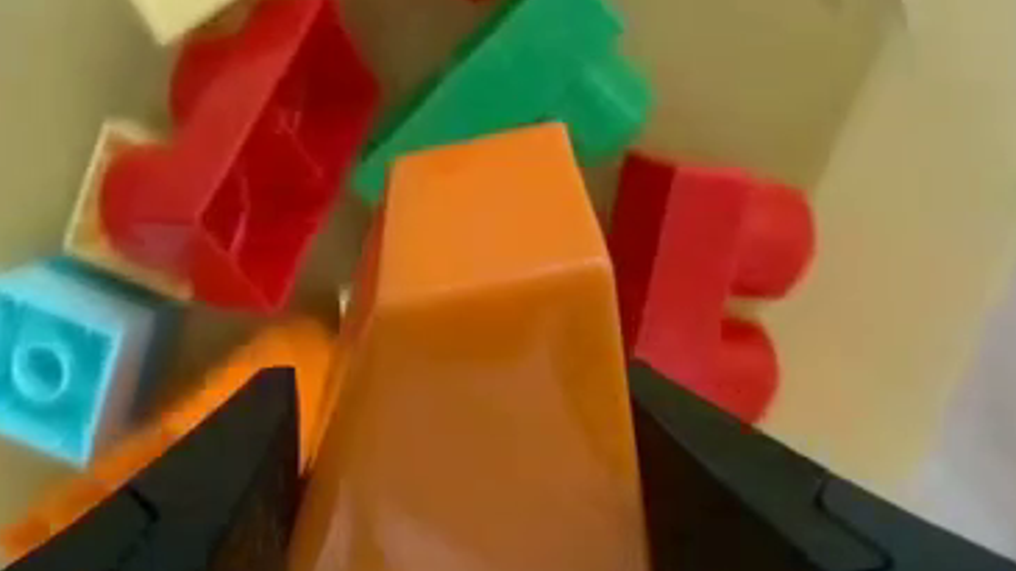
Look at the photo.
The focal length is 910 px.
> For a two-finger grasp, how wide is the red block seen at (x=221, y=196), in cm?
4.4 cm.
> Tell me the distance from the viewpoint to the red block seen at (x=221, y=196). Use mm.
174 mm.
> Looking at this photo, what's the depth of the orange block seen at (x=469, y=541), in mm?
89 mm.
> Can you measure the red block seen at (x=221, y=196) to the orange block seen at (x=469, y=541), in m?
0.102 m.
